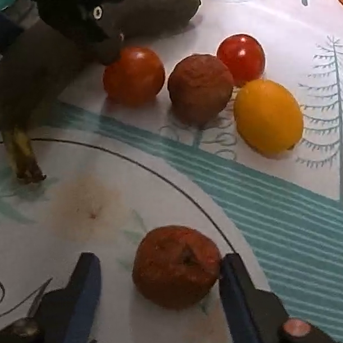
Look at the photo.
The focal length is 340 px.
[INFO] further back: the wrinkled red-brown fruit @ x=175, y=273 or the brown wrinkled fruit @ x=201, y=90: the brown wrinkled fruit
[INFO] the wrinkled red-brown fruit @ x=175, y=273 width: 2.9 cm
